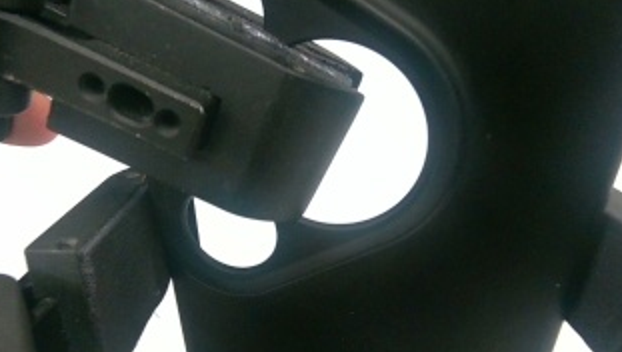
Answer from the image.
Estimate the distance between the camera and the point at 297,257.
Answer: 83 millimetres
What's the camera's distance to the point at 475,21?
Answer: 63 millimetres
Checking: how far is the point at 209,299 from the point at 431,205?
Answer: 47 millimetres
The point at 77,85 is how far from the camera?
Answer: 55 millimetres
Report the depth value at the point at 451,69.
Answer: 66 millimetres
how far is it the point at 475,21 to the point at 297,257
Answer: 50 millimetres
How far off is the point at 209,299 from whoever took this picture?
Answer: 87 millimetres
